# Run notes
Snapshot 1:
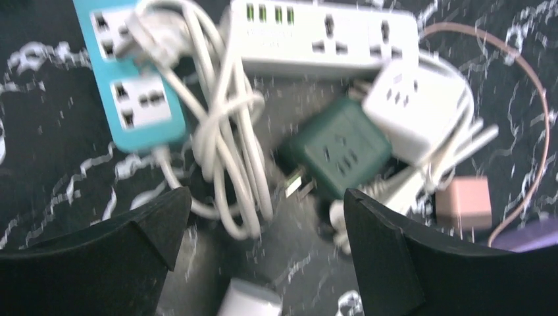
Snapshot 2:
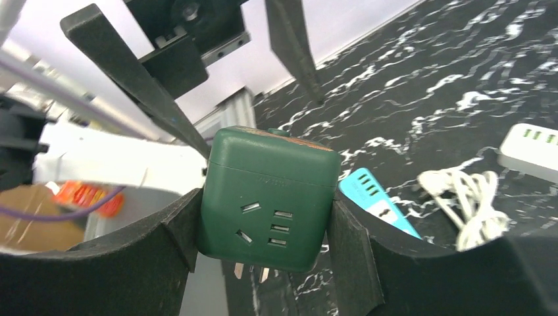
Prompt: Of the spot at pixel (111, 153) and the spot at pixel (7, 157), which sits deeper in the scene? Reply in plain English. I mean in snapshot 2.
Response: It's the spot at pixel (111, 153).

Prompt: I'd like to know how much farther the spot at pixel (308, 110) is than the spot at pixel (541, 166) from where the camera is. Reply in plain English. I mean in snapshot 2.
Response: About 26.3 centimetres.

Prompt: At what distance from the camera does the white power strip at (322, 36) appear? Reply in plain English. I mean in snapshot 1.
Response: Maybe 22.4 centimetres.

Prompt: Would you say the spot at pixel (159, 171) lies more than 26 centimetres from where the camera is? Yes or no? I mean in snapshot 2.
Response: Yes.

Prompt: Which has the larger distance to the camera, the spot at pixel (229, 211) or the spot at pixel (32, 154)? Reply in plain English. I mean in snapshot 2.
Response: The spot at pixel (32, 154), by depth.

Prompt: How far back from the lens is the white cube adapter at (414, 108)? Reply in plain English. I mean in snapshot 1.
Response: That's 20.5 centimetres.

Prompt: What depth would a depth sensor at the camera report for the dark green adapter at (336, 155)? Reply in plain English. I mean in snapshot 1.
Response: 19.3 centimetres from the camera.

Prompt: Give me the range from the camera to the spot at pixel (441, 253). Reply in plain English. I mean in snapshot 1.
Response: I'd estimate 6.3 centimetres.

